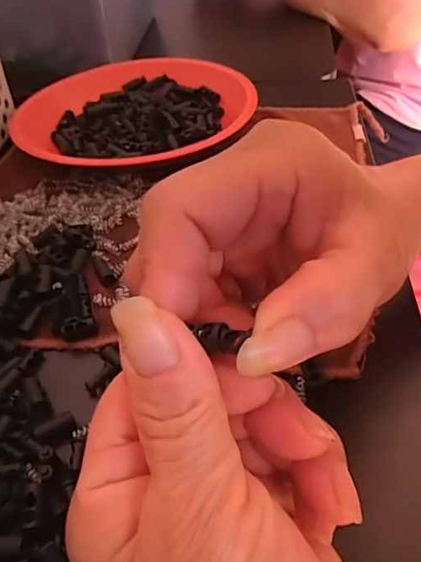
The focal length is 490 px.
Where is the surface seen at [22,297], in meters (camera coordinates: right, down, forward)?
(-0.104, 0.010, 0.282)

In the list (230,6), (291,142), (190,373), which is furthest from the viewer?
(230,6)

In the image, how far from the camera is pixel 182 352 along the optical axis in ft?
0.414

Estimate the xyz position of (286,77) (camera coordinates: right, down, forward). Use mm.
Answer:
(106, -274, 674)

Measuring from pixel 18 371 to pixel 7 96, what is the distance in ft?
0.948

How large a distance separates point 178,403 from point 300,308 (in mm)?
40

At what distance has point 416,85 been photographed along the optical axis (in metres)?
0.763

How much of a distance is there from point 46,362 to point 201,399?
0.177 m

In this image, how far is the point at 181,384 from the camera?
124mm

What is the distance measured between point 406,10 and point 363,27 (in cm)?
5.1

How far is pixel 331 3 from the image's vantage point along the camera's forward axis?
577 millimetres

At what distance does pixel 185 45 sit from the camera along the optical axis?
2.610 feet

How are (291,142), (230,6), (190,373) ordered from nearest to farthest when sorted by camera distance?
(190,373) < (291,142) < (230,6)

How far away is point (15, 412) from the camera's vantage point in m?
0.243

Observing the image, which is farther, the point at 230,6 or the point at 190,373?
the point at 230,6

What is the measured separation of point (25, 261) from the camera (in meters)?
0.307

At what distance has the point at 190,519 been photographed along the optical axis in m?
0.111

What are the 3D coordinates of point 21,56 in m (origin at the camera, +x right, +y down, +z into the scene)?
(-0.185, -0.219, 0.512)

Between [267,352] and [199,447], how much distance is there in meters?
0.029

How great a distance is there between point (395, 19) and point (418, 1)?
3.1 centimetres

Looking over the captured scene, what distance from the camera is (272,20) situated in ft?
2.411
